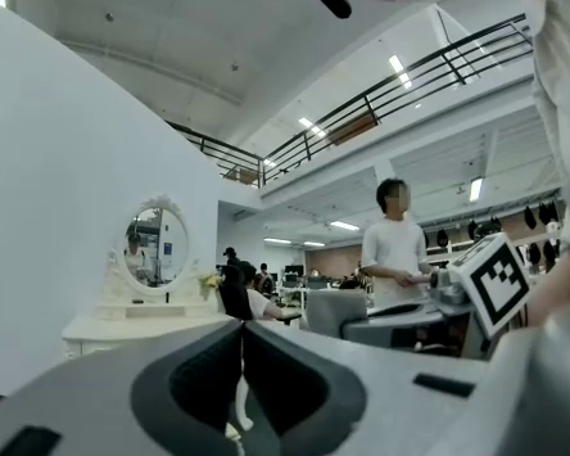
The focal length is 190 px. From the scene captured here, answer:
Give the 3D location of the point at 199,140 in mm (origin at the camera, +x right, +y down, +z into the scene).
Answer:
(-1767, -1890, 3628)

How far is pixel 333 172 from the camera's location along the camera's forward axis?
119.10 inches

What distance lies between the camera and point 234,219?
490.6 centimetres

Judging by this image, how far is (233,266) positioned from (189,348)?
1.48 metres

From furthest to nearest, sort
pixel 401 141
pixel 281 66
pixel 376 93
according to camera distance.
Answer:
pixel 281 66
pixel 376 93
pixel 401 141

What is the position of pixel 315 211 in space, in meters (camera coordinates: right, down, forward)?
(0.788, -0.431, 5.066)

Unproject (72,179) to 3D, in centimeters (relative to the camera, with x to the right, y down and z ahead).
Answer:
(-136.4, -32.6, 77.9)

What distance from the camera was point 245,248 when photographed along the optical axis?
496.3 centimetres

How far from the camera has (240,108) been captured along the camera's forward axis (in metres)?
4.89

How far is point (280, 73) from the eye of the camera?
3828 mm

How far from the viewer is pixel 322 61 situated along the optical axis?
3.35 meters

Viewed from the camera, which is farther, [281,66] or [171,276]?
[281,66]

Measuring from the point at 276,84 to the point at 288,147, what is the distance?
5.318 ft

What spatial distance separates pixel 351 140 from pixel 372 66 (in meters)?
2.30

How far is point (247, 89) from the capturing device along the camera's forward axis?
172.46 inches

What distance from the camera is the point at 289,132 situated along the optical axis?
15.528 feet

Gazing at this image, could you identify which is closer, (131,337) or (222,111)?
(131,337)

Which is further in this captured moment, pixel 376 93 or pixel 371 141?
pixel 376 93

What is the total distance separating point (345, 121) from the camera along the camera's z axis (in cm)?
332.4

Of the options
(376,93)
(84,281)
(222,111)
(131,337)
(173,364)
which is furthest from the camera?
(222,111)

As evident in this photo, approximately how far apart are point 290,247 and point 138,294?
495.8 cm

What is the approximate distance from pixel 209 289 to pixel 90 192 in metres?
1.11

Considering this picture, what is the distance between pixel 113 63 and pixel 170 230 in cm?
553.7
